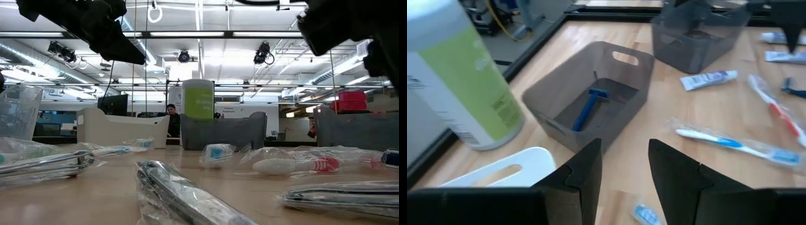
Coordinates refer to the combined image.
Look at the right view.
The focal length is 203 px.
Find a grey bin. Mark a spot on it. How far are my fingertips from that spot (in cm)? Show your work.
Where the fingertips would meet: at (626, 149), depth ≈ 11.0 cm
Grey bin: at (595, 69), depth ≈ 42.2 cm
Forward = object depth − fingertip depth = 42.2 − 11.0 = 31.2 cm
Right of the fingertips ≈ -3.7 cm
Down from the fingertips ≈ -11.2 cm
Total distance = √(forward² + right² + down²) = √(31.2² + (-3.7)² + (-11.2)²) = 33.4 cm
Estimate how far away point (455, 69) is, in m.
0.239
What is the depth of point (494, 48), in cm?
244.8
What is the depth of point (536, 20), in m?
2.789
